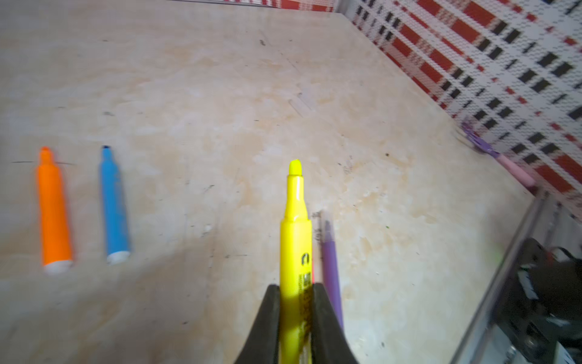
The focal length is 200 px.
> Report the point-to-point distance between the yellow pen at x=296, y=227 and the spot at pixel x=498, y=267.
397 mm
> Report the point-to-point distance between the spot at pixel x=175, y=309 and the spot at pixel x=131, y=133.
194 mm
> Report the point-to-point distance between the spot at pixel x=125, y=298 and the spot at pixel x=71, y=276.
45 mm
